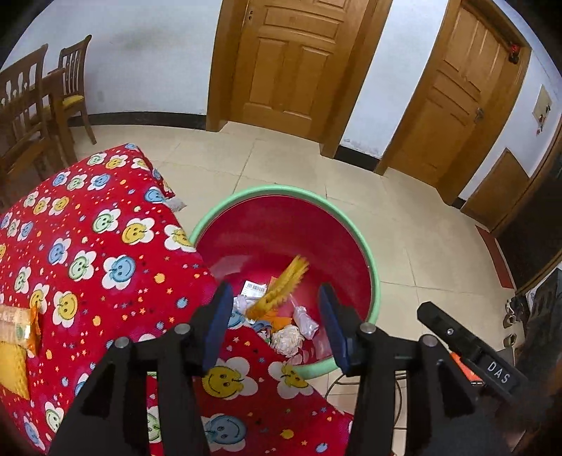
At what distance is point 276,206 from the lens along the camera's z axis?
0.314 m

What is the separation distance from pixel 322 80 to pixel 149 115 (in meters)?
1.355

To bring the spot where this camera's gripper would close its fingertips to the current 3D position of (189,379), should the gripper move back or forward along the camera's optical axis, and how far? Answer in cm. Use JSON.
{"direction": "back", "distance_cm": 7.6}

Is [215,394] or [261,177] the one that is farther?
[261,177]

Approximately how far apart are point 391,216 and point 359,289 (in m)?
1.127

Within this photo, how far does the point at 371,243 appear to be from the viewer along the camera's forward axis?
3.388 feet

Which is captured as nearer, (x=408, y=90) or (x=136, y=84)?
(x=408, y=90)

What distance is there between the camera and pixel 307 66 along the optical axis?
118.1cm

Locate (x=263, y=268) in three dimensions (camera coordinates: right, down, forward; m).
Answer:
(-0.030, 0.076, 0.438)

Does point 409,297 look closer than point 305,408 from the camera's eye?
No

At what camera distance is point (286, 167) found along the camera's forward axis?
4.270 ft

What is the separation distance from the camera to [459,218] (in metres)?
1.483

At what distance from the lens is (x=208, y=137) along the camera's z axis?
1370 mm

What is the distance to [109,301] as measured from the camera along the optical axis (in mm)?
134

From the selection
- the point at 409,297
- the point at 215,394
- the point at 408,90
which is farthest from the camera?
the point at 408,90

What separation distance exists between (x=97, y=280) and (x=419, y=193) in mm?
1950

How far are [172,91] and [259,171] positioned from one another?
94.8cm

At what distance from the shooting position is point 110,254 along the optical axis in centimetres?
16.1

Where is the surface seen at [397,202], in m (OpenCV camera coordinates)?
(0.828, -0.204, 1.333)

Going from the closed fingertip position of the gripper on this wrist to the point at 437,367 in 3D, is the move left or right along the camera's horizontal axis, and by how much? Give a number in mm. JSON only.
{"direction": "right", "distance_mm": 56}

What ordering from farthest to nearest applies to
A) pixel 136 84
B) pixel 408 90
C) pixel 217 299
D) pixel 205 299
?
pixel 136 84, pixel 408 90, pixel 205 299, pixel 217 299

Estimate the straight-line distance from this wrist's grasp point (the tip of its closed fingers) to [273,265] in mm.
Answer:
300

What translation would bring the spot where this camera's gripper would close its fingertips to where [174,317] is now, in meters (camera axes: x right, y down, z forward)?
(-0.080, 0.032, 0.013)

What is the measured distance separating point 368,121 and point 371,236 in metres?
0.804

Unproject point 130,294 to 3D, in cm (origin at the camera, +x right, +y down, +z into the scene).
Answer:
(-12.3, 5.2, 14.3)

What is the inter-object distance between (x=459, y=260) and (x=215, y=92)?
2.057 metres

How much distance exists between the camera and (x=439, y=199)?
157.1 cm
